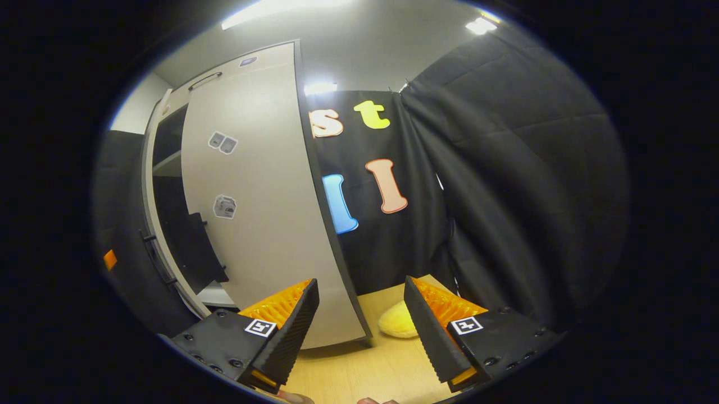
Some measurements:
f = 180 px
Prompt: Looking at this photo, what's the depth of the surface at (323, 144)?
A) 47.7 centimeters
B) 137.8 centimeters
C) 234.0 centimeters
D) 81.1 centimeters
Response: D

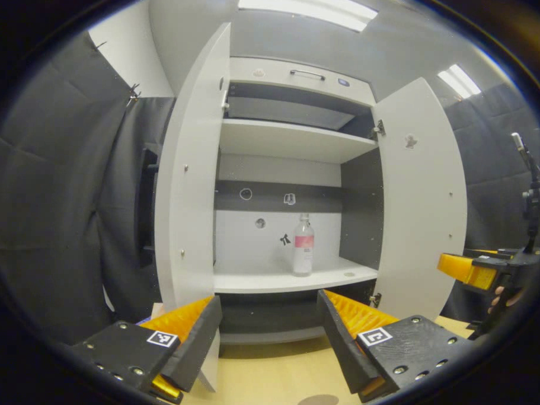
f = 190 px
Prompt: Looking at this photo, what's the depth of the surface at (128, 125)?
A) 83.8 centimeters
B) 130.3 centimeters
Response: A

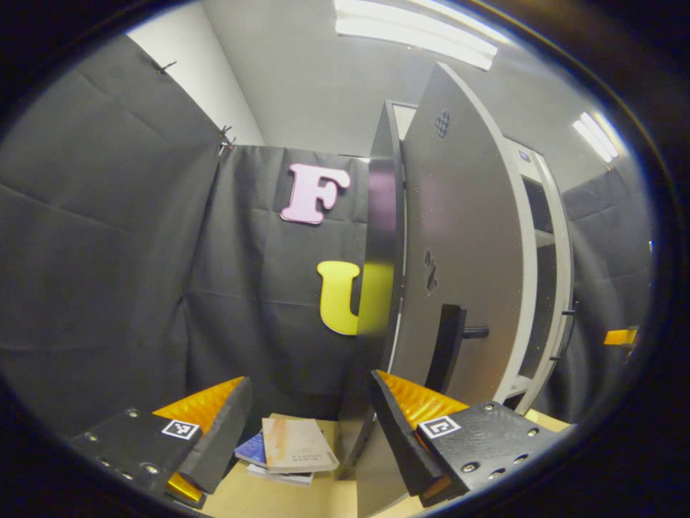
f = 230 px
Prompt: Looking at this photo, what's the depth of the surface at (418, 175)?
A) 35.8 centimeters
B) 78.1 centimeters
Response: A

